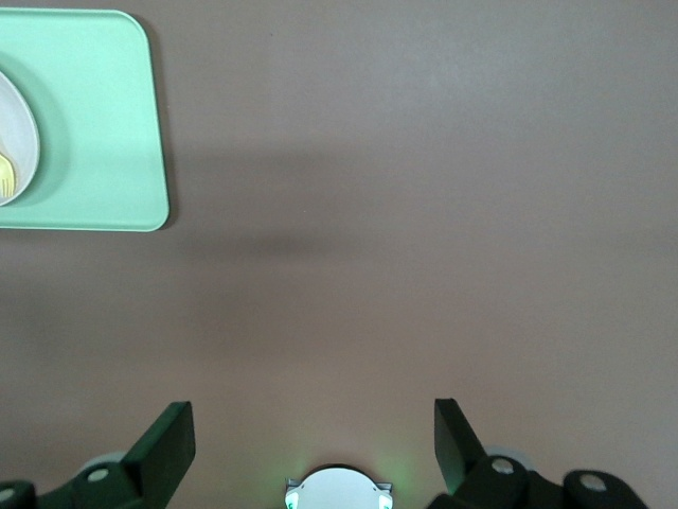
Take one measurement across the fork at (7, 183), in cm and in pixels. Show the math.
Physical size ≈ 5.1 cm
Opposite edges: (7, 159), (7, 197)
Apparent size = 197 - 159 = 38 px
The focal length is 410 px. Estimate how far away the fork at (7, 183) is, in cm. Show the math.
Depth = focal length · physical size / apparent size = 410 · 5.1 / 38 = 55.0 cm
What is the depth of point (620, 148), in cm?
50.8
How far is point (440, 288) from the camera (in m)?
0.58
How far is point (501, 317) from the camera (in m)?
0.59
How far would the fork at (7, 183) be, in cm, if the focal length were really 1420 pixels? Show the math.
Depth = focal length · physical size / apparent size = 1420 · 5.1 / 38 = 190.6 cm
